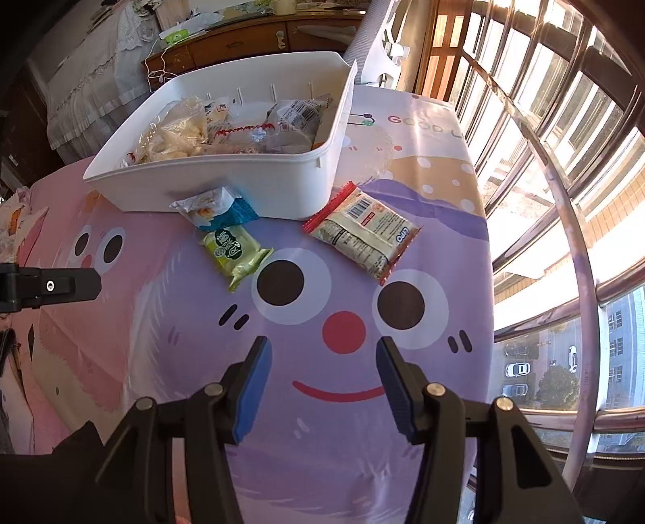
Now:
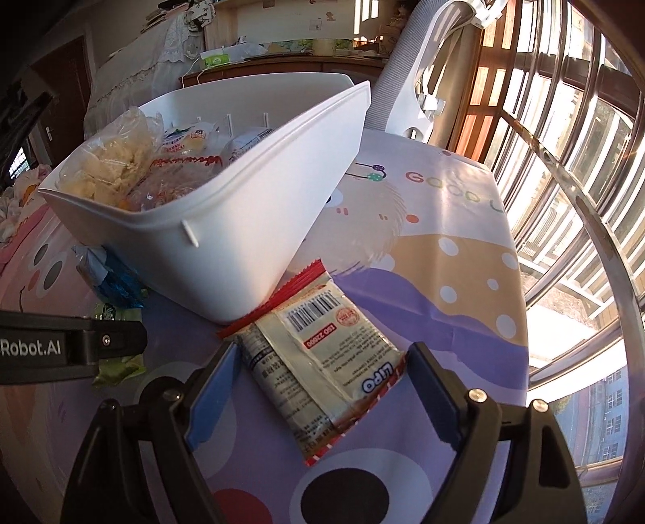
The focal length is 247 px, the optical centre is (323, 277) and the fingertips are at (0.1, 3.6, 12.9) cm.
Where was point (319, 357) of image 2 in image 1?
[371, 229]
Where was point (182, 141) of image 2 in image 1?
[210, 115]
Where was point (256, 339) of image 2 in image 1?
[334, 227]
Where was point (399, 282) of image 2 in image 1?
[397, 184]
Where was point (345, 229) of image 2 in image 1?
[358, 158]
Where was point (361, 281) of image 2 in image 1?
[376, 186]
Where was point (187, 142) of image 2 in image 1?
[214, 115]
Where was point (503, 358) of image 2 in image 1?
[468, 222]
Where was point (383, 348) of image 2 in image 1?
[401, 220]
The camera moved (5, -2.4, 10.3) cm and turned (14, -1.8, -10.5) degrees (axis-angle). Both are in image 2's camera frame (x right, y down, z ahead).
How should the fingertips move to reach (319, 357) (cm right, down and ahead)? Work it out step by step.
Same point in image 1: (371, 229)
Lens distortion: small
With the camera's turn undone = (371, 229) rotated by (-14, 1.8, 10.5) degrees = (381, 300)
Shift in x = 381 - 319 = 62 px
Pixels from centre = 381 - 323 = 58 px
Depth = (focal length * move right - pixels from centre * move ahead) / shift = (247 * 5 - 58 * 10.3) / 62 = (1235 - 597.4) / 62 = 637.6 / 62 = 10.3 cm
Right of the camera = (x - centre x) * depth / focal length = (319 - 323) * 10.3 / 247 = -0.2 cm
Down from the camera = (y - centre y) * depth / focal length = (357 - 277) * 10.3 / 247 = 3.3 cm
Offset = (right, down, depth) - fingertips = (-0.2, 3.3, 10.3) - (0.1, 3.6, 12.9) = (-0.3, -0.3, -2.6) cm
If I closed now, would that point be between the fingertips? yes
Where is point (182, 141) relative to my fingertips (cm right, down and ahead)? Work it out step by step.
Same point in image 1: (210, 115)
Lens distortion: too large to triangulate
Depth ≈ 21.6 cm
Right of the camera ≈ -16.0 cm
Down from the camera ≈ -15.5 cm
Offset = (right, down, depth) - fingertips = (-16.0, -15.5, 21.6) - (0.1, 3.6, 12.9) = (-16.1, -19.1, 8.7) cm
If I closed now, would that point be between the fingertips? no
